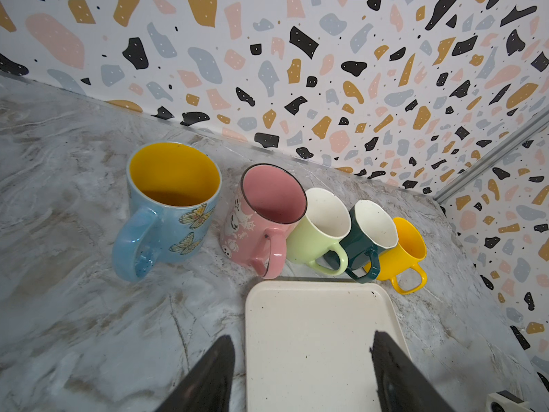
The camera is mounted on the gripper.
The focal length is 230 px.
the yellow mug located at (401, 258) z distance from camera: 38.7 cm
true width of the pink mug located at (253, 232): 7.2 cm
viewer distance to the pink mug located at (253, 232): 27.0 cm
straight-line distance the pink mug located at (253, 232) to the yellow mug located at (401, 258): 25.6 cm
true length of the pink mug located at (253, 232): 13.4 cm
